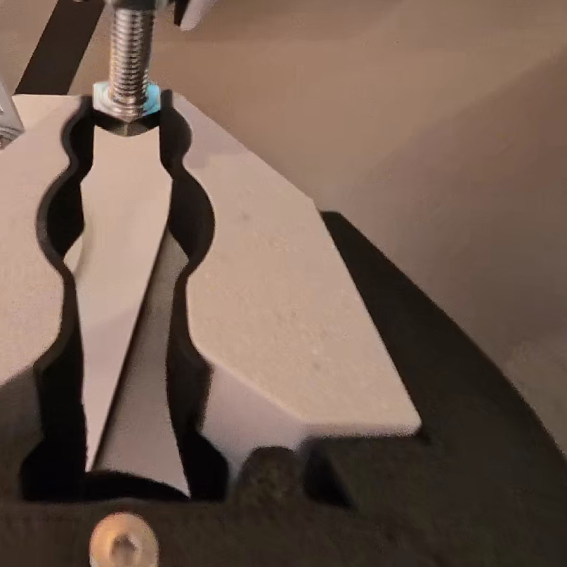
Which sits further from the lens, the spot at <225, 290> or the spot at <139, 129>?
spot at <139, 129>
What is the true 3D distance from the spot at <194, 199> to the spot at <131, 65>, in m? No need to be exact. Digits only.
0.04
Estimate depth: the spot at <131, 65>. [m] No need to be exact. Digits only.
0.12
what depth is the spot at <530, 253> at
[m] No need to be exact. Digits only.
0.27
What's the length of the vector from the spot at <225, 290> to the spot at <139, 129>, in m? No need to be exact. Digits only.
0.07
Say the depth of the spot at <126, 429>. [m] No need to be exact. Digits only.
0.27
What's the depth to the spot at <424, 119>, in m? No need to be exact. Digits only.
0.29
